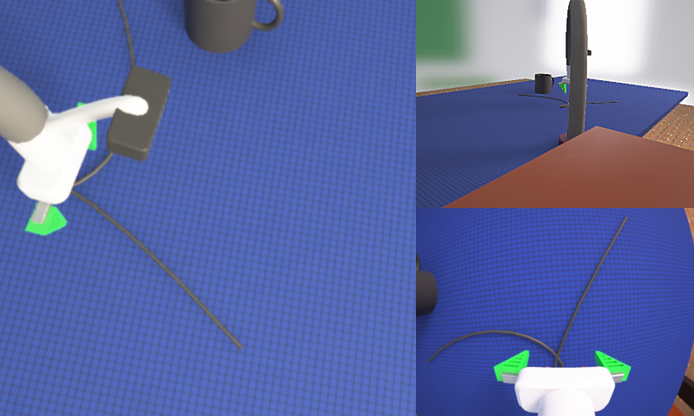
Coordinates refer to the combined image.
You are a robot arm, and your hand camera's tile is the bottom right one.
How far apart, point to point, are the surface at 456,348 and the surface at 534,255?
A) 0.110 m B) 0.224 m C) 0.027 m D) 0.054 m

B)

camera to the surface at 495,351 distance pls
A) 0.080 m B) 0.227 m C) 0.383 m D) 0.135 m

B)

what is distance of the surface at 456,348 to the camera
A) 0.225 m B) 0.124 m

A)

